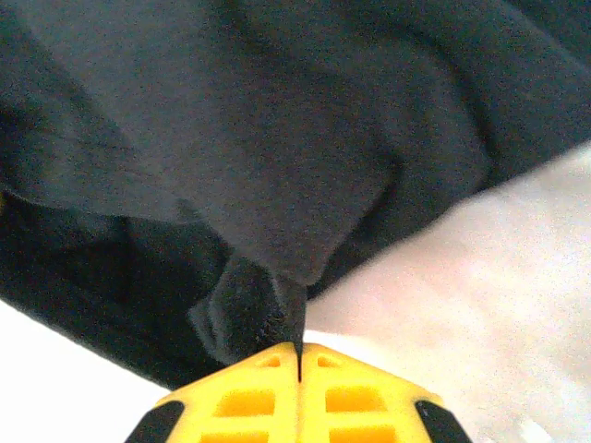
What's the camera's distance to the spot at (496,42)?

0.104 m

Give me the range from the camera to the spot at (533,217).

0.108 m

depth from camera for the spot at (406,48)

0.111 m

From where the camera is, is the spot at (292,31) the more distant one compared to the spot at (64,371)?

no

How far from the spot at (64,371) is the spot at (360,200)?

0.148 m

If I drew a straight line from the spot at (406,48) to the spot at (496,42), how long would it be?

0.025 m

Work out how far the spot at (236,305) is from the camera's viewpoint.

0.119 m

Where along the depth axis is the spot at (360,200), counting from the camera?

0.109 m

